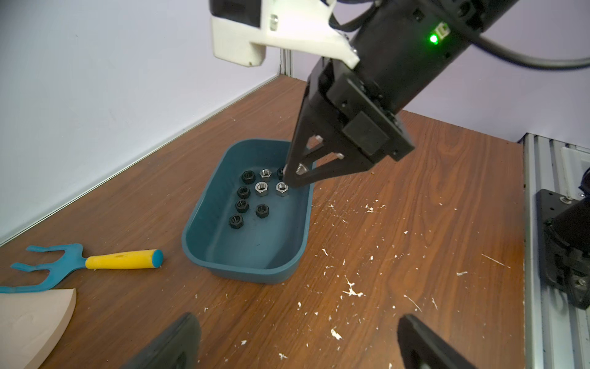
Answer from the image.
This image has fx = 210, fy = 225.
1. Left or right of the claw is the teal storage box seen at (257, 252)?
left
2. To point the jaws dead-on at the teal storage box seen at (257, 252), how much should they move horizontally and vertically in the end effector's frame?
6.0 centimetres left, 12.5 centimetres down
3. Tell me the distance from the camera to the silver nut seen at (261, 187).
40.2 centimetres
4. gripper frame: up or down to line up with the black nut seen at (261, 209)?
down
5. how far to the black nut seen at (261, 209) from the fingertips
28.3 centimetres
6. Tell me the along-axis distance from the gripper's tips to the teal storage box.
19.1 centimetres
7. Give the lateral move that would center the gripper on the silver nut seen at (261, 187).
6.6 centimetres left
